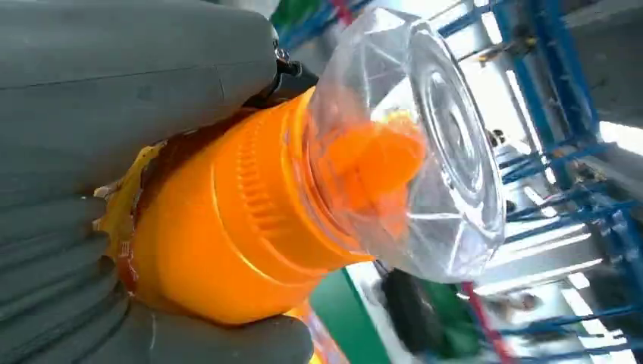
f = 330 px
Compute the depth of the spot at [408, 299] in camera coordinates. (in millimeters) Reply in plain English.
The depth of the spot at [408, 299] is 987mm.
